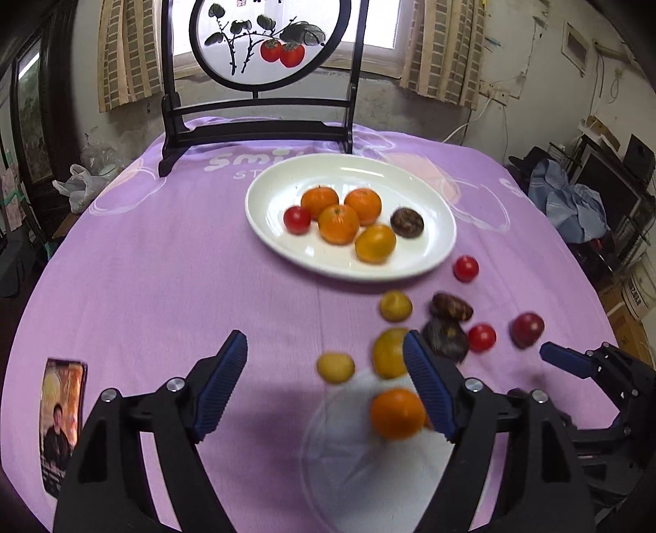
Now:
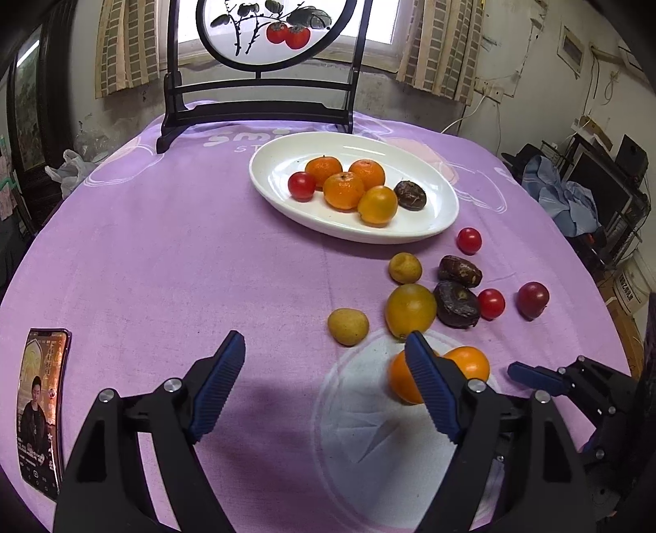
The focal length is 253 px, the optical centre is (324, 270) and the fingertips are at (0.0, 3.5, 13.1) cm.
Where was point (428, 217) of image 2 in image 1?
[423, 249]
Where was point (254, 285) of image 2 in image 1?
[251, 325]
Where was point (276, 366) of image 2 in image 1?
[271, 399]
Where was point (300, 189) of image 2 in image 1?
[295, 224]
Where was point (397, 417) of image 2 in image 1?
[377, 450]
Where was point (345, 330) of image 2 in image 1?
[332, 373]
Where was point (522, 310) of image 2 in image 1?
[516, 339]
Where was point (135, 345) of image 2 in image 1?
[146, 380]
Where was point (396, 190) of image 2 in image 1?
[392, 220]
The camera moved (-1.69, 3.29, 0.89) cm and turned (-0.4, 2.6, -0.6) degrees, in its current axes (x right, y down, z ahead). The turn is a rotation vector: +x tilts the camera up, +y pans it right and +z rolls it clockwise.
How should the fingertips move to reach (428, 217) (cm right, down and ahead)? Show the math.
In image 1: (423, 249)
Lens distortion: small
With the camera's turn undone = (423, 249) rotated by (0.4, -2.6, 0.6) degrees = (410, 249)
Disparity in y = 249 - 217 = 32 px
Pixels from centre = 249 - 270 = -21 px
Depth = (focal length * move down - pixels from centre * move ahead) / disparity = (253 * 3.29 - (-21) * 0.89) / 32 = (832.37 - (-18.69)) / 32 = 851.06 / 32 = 26.6 cm
Right of the camera ≈ 11.9 cm
Down from the camera ≈ -5.9 cm
From the fingertips = (right, down, depth) - fingertips = (11.9, -5.9, 26.6) - (0.0, 3.5, 13.1) = (11.9, -9.4, 13.5) cm
Would the fingertips close on that exact spot? no
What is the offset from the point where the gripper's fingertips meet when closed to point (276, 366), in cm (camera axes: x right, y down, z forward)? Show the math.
In image 1: (271, 399)
Lens distortion: too large to triangulate
Estimated depth ≈ 15.5 cm
Right of the camera ≈ -3.1 cm
Down from the camera ≈ 6.3 cm
From the fingertips = (right, down, depth) - fingertips = (-3.1, 6.3, 15.5) - (0.0, 3.5, 13.1) = (-3.1, 2.8, 2.4) cm
Would the fingertips close on that exact spot? no
